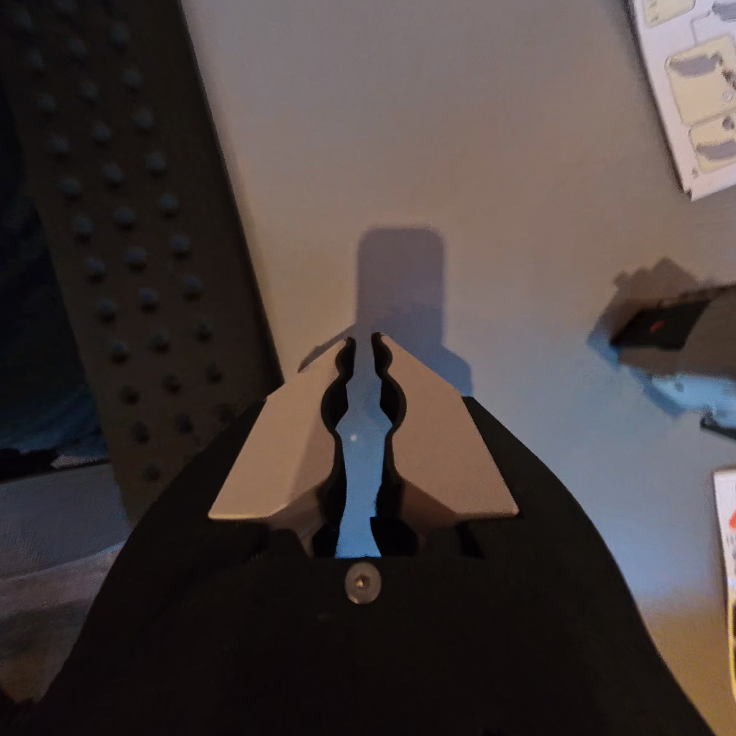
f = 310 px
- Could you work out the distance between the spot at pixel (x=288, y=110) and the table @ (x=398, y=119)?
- Looks like 6.1 cm.
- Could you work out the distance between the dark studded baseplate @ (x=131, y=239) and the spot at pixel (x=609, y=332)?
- Looks like 25.6 cm.
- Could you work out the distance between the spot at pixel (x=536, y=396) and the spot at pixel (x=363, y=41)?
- Looks like 21.5 cm.
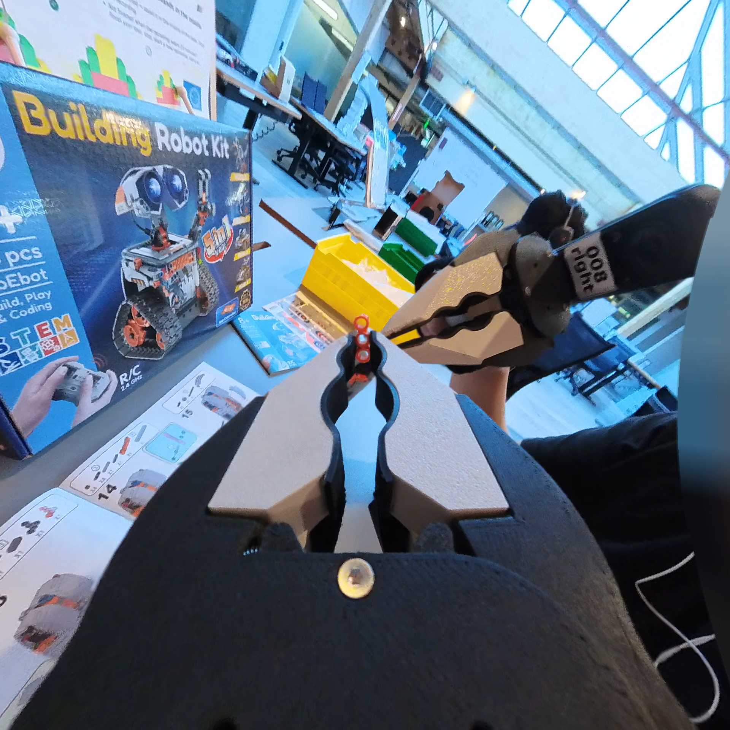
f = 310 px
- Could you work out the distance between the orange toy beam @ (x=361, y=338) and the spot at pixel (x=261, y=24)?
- Looks like 736.8 cm.
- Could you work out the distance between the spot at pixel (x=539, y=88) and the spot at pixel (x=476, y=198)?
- Looks like 308.6 cm.
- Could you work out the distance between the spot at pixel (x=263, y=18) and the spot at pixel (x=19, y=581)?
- Looks like 741.9 cm.
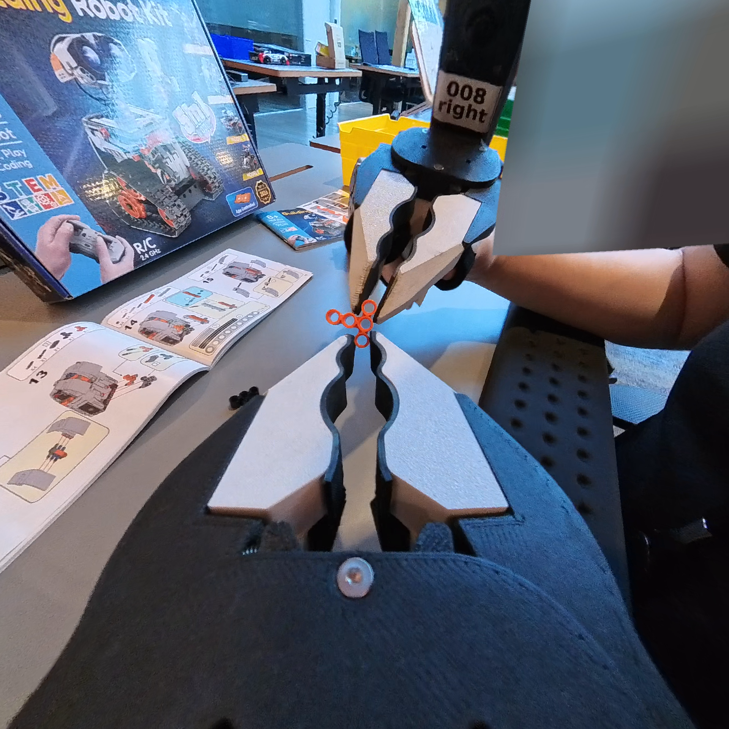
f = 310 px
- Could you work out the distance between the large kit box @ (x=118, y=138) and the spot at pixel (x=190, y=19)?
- Looks like 19.2 cm.
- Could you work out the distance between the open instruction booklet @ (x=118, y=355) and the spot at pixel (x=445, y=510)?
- Looks like 28.3 cm.
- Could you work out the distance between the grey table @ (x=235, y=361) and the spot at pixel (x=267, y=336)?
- Looks like 4.1 cm.
